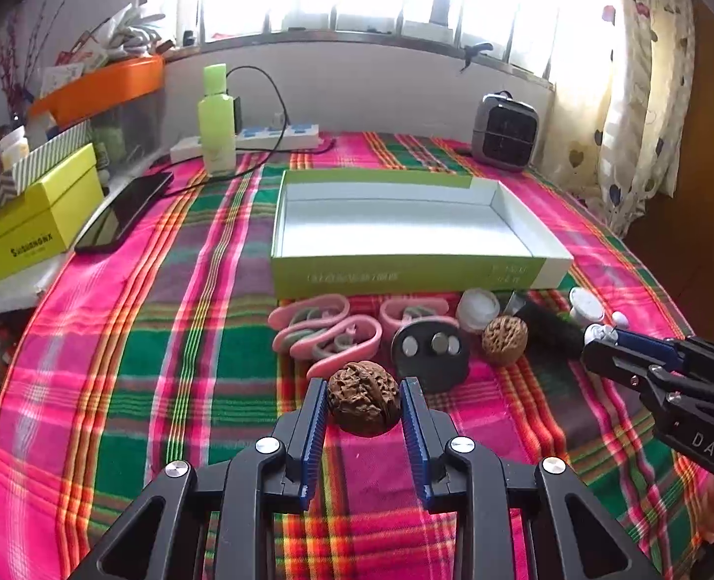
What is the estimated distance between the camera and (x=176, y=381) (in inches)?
5.95

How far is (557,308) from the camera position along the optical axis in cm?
21.7

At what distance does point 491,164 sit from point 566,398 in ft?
1.45

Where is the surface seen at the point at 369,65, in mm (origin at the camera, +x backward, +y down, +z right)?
(-524, -481, 24)

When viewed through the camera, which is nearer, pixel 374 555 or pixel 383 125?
pixel 374 555

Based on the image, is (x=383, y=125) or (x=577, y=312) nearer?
(x=577, y=312)

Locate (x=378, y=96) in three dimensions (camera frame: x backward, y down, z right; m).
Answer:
(-0.575, -0.425, 0.045)

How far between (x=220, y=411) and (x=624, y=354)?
21.5 centimetres

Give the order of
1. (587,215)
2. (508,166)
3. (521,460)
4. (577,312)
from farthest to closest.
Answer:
(508,166)
(587,215)
(577,312)
(521,460)

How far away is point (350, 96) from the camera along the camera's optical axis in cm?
56.7

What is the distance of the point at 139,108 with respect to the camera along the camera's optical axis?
0.40 metres

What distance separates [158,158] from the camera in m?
0.45

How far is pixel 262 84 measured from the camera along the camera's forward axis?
516 mm

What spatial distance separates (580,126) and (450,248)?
2.225 feet

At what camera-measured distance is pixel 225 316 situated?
189mm

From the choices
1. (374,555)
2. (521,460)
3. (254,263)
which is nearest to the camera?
(374,555)

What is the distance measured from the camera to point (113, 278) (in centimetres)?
20.8

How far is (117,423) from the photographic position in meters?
0.12

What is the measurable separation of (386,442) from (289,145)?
0.45 metres

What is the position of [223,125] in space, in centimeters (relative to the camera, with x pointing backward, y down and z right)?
(-32.3, -21.1, -17.0)

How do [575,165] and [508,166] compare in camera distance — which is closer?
[508,166]

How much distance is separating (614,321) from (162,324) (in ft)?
0.92

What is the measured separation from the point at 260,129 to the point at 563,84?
0.74 m
